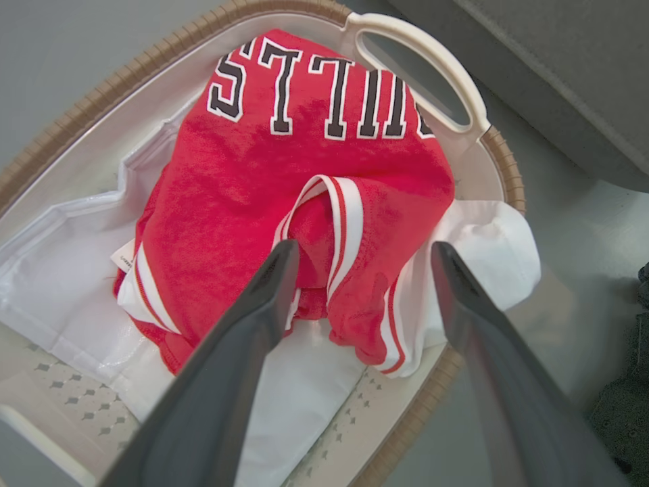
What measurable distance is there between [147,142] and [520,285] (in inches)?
9.25

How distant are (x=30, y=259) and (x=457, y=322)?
21.5cm

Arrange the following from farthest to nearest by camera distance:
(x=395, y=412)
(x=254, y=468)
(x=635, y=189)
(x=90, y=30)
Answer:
1. (x=90, y=30)
2. (x=635, y=189)
3. (x=254, y=468)
4. (x=395, y=412)

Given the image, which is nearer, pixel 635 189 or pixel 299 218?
pixel 299 218

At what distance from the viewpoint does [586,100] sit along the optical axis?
0.252 m

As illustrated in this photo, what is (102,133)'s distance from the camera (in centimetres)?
19.0

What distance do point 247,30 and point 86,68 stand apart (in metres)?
0.233

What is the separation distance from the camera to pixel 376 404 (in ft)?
0.656

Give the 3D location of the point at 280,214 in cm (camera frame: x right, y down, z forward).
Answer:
(-2.8, -1.9, 21.9)

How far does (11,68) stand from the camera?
328 millimetres

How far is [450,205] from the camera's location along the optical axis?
20.4 centimetres

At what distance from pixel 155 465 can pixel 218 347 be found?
2.2cm

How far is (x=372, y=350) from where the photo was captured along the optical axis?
0.591ft

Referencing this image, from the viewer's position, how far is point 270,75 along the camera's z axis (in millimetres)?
198

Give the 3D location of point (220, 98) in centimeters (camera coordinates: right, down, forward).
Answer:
(-6.2, -8.8, 19.9)

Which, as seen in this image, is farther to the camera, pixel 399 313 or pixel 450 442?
pixel 450 442

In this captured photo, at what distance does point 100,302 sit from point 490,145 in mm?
274

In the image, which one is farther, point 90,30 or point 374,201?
point 90,30

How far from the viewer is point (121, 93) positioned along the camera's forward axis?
7.30 inches

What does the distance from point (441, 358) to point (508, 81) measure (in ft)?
0.948

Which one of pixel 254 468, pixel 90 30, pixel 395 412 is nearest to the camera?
pixel 395 412

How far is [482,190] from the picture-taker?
0.220 metres

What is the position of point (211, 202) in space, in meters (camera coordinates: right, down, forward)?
(-0.069, -0.026, 0.211)
